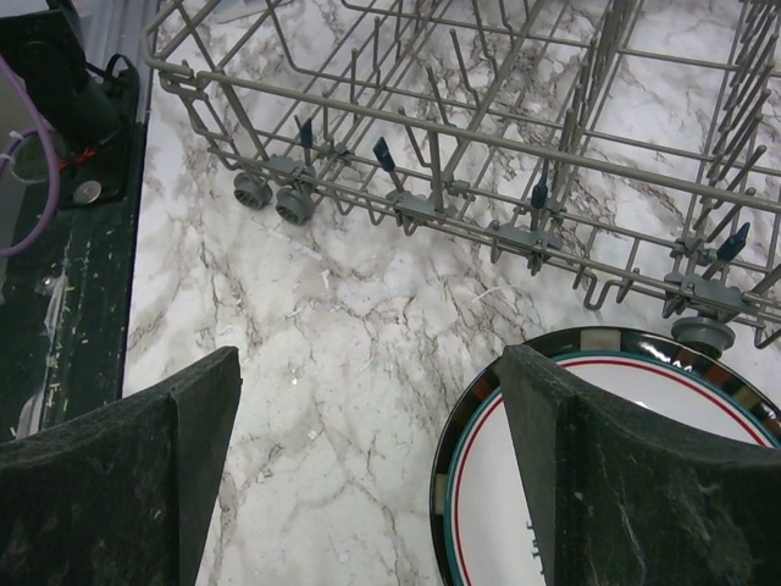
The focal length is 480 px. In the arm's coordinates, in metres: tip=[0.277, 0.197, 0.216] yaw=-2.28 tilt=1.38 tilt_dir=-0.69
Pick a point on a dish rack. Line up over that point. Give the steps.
Dish rack: at (424, 64)
Going straight down, the gripper lands at: (414, 465)
Gap right in the picture ~ 0.025 m
Gap up in the picture ~ 0.405 m
Picture right, in the arm's axes = (cos(yaw), sin(yaw)) = (cos(-2.28), sin(-2.28)) = (-0.651, -0.759)
Picture up, in the arm's axes = (-sin(yaw), cos(yaw)) = (0.759, -0.651)
Move = gap right * picture right + gap up * picture up = 0.025 * (-0.651, -0.759) + 0.405 * (0.759, -0.651) = (0.291, -0.283) m
New position = tip + move = (0.277, 0.197) + (0.291, -0.283) = (0.568, -0.086) m
Length of the move = sqrt(0.291**2 + (-0.283)**2) = 0.406 m
Already lined up (within 0.02 m)? 0.406 >= 0.02, so no
